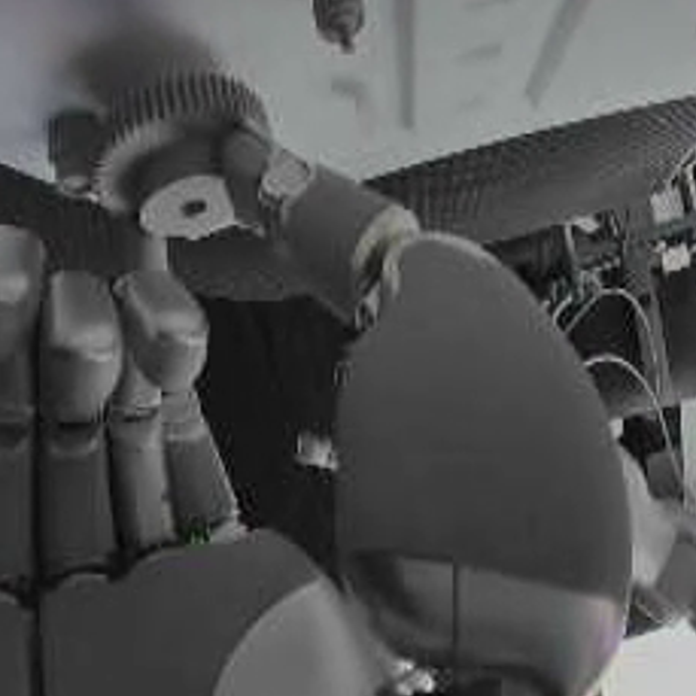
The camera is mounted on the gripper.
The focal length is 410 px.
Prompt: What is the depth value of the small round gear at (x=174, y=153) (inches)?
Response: Its depth is about 4.2 in.

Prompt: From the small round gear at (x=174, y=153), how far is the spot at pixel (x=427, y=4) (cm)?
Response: Estimated: 8.5 cm.

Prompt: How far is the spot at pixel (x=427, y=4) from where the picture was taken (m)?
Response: It's about 0.106 m away.

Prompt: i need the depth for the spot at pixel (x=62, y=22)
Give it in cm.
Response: Close to 7.6 cm.

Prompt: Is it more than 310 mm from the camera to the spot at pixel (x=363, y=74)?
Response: nope

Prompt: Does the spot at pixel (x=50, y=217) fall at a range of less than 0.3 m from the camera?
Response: yep

